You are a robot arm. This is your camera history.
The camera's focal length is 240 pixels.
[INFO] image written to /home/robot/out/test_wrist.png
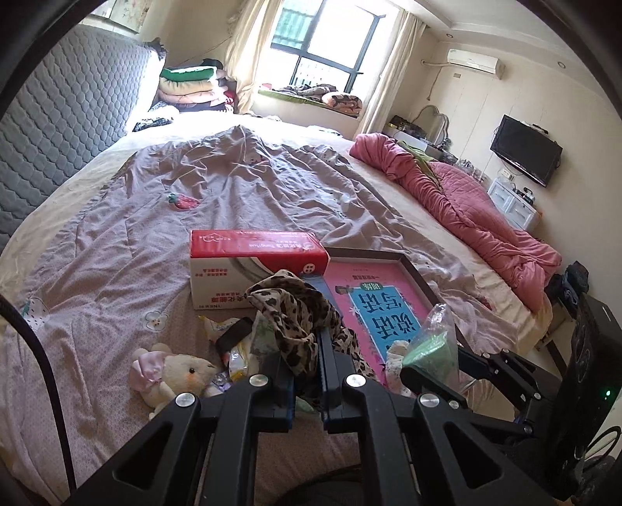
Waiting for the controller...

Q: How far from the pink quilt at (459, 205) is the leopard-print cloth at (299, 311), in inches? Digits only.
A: 40.9
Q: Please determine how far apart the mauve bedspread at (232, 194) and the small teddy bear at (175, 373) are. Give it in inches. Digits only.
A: 17.2
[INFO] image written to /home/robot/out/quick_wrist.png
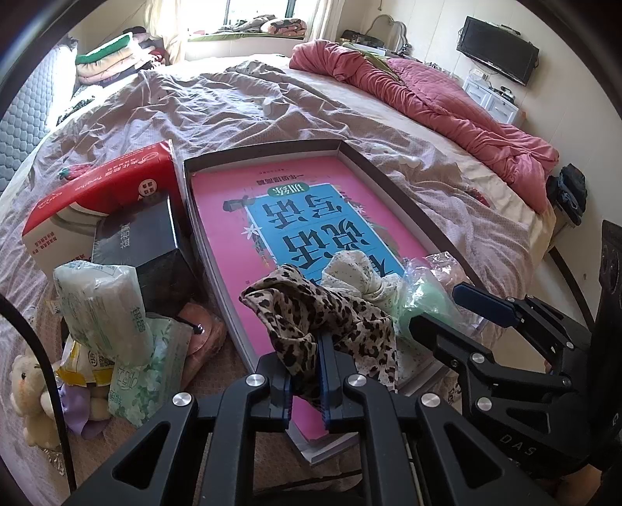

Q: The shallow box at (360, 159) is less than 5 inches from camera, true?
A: no
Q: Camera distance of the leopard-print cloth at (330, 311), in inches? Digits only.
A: 4.7
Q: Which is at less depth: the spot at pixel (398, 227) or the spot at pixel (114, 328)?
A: spot at pixel (114, 328)
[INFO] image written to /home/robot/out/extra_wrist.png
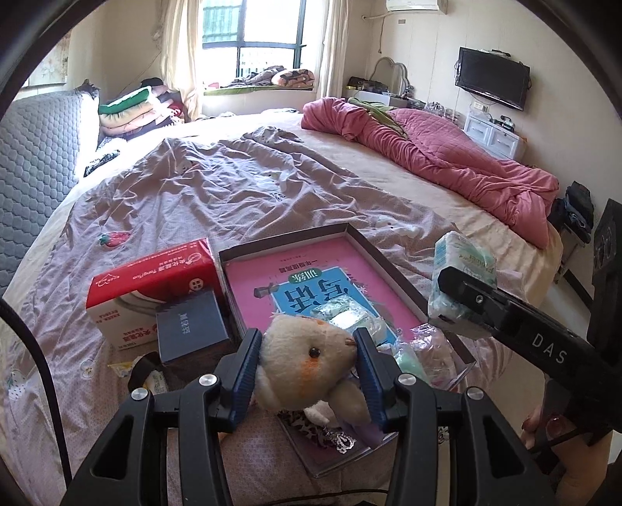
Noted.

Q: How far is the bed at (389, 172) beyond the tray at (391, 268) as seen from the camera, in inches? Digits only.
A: 15.5
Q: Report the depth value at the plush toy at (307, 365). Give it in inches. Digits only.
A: 3.9
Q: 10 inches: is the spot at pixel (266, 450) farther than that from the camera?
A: no
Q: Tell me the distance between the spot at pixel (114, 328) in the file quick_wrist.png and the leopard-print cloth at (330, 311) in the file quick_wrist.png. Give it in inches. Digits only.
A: 4.5
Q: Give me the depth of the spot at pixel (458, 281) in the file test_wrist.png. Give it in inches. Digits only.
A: 20.0
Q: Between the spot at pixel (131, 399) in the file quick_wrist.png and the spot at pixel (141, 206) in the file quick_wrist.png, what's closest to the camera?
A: spot at pixel (131, 399) in the file quick_wrist.png
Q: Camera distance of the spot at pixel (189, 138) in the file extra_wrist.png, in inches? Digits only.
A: 36.6
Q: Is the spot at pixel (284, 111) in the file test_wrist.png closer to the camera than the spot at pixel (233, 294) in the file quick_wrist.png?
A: no
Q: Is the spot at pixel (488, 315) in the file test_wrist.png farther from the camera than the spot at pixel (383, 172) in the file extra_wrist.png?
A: no
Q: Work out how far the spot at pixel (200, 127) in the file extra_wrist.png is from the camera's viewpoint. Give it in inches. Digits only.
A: 44.0
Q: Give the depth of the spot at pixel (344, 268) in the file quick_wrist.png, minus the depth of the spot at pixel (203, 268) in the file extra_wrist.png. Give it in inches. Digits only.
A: -2.5
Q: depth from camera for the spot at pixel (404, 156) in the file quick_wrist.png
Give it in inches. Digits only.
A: 13.6
